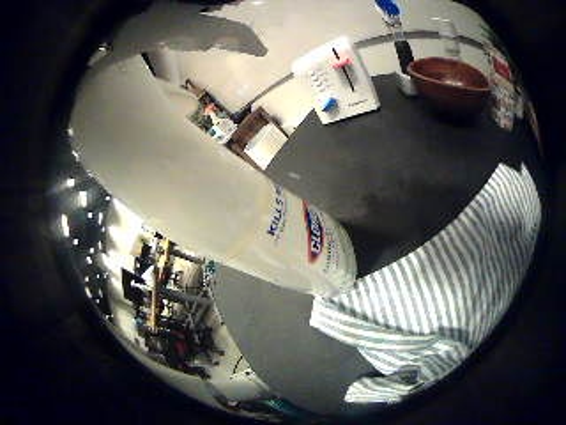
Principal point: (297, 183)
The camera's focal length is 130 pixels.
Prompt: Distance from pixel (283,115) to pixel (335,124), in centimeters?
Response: 82.6 cm

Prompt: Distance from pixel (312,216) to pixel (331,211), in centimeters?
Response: 11.5 cm

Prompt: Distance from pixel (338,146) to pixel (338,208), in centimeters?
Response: 15.0 cm

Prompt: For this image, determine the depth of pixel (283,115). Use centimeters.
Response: 104.5 cm

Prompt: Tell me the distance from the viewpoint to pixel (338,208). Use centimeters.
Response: 21.0 cm

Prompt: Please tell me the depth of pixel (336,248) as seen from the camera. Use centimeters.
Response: 12.0 cm

